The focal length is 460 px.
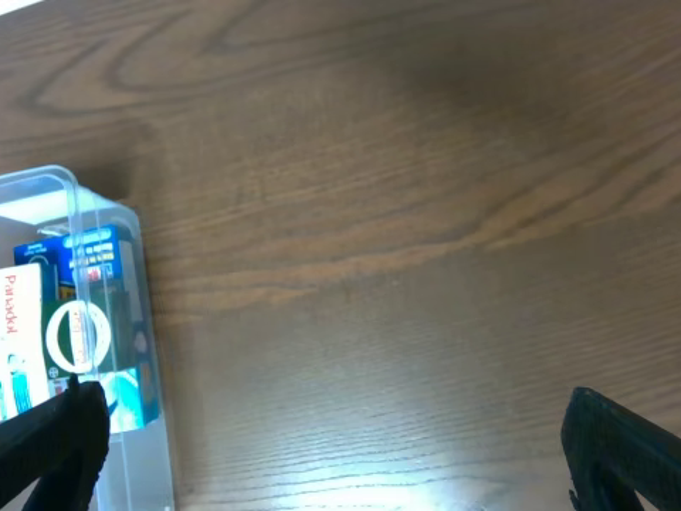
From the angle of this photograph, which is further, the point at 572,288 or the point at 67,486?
the point at 572,288

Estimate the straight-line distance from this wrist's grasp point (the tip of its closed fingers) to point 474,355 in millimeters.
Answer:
295

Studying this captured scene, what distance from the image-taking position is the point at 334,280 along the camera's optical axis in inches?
15.29

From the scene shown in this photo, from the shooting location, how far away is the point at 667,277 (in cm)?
35.1

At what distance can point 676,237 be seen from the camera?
352 mm

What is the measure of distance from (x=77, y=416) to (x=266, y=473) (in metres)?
0.334

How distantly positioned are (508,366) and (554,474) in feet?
0.282

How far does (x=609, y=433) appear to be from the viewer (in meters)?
0.081

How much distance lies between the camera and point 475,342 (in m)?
0.367

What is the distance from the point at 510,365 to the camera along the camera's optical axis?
36.2 cm

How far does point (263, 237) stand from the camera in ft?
1.315

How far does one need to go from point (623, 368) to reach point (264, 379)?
0.282m

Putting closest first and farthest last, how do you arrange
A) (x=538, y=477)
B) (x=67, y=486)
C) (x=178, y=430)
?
(x=67, y=486)
(x=538, y=477)
(x=178, y=430)

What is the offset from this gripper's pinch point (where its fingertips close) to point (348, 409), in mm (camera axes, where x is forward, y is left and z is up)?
(282, -8, -91)

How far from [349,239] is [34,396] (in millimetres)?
278

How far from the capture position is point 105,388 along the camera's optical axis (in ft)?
1.148

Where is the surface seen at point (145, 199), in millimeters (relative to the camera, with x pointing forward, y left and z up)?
(421, 180, 52)

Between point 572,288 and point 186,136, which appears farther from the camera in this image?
point 186,136

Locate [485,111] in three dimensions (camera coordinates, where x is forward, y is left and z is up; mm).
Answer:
(382, -121, 120)

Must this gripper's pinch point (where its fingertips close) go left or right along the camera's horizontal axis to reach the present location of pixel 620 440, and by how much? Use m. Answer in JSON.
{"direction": "right", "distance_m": 0.049}

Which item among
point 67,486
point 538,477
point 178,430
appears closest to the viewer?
point 67,486

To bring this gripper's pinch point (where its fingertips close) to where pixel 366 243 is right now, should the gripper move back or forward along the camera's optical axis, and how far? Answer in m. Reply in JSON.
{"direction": "forward", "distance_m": 0.292}

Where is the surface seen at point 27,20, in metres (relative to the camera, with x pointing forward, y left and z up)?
(0.458, 0.318, 0.239)

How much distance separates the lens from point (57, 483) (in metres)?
0.082

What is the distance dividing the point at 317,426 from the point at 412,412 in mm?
79

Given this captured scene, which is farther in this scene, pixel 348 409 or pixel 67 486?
pixel 348 409

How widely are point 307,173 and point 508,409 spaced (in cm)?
25.2
